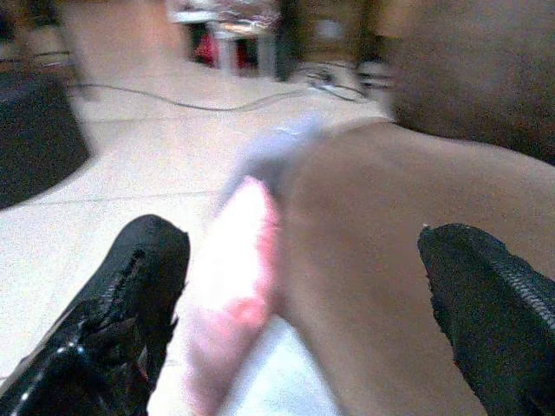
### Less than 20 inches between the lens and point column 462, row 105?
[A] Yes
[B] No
[B] No

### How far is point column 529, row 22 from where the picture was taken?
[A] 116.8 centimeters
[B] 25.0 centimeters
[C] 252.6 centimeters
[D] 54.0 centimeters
[D] 54.0 centimeters

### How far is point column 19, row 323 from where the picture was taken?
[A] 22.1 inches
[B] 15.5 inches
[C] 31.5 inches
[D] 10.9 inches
[C] 31.5 inches

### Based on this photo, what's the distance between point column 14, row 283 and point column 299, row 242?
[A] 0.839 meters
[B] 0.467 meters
[A] 0.839 meters

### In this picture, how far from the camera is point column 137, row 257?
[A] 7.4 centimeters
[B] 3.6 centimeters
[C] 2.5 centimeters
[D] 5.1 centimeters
[A] 7.4 centimeters

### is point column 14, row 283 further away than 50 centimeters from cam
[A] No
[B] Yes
[B] Yes

